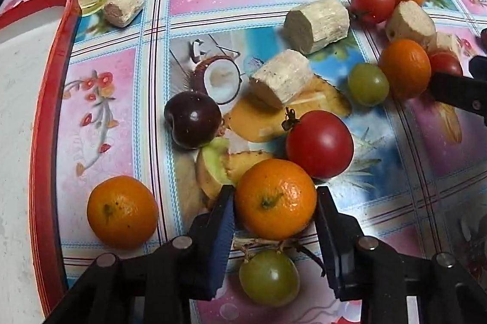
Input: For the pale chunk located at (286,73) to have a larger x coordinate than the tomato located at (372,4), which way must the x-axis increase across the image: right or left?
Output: left
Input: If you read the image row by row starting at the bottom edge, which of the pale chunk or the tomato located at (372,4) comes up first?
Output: the pale chunk
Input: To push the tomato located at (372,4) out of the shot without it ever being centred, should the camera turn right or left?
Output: left
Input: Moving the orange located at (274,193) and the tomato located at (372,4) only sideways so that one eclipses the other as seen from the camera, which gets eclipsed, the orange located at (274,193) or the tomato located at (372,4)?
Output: the tomato
